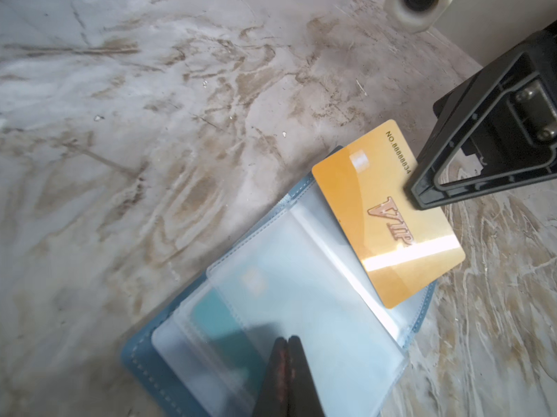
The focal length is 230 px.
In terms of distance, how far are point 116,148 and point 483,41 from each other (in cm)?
21.4

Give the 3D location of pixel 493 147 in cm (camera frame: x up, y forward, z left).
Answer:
(3.3, 13.5, -12.6)

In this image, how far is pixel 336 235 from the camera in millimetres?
134

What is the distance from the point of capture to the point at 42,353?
3.25 inches

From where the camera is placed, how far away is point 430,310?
146mm

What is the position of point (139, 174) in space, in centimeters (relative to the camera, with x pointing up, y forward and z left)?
(1.5, 12.0, 6.8)

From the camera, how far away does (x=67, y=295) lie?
0.09 m

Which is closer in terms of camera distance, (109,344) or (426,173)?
(109,344)

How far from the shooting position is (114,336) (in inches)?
3.56

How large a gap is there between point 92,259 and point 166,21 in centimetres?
15.6

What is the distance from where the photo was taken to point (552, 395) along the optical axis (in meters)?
0.15

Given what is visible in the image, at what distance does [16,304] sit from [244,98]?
0.15m

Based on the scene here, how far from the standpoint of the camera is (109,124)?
0.12 metres

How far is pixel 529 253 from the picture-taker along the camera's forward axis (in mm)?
212

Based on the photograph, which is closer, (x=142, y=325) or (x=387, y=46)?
(x=142, y=325)

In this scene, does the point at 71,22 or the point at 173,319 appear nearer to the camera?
the point at 173,319

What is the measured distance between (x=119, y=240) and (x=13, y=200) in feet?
0.13

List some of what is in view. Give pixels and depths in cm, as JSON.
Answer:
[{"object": "golden card", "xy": [387, 216], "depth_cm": 12.8}, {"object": "card holder", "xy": [137, 356], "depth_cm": 8.7}]
